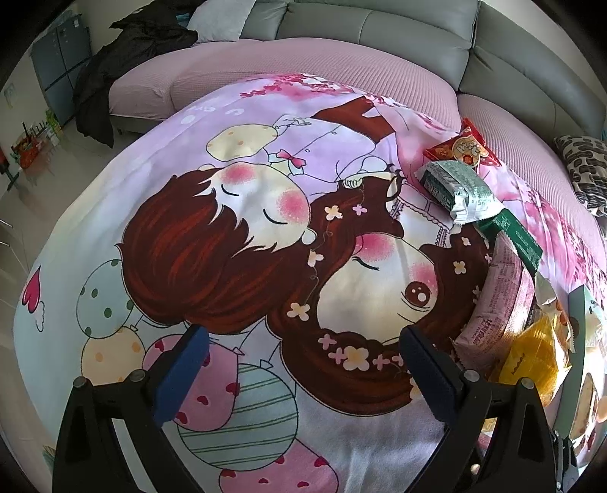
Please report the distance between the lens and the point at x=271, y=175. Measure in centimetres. 17.5 cm
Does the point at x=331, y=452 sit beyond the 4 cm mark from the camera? Yes
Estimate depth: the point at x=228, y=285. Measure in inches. 5.4 in
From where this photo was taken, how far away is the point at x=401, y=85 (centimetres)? 35.5 cm
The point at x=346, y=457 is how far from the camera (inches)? 3.7 in
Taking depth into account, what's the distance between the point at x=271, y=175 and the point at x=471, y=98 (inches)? 32.2 in
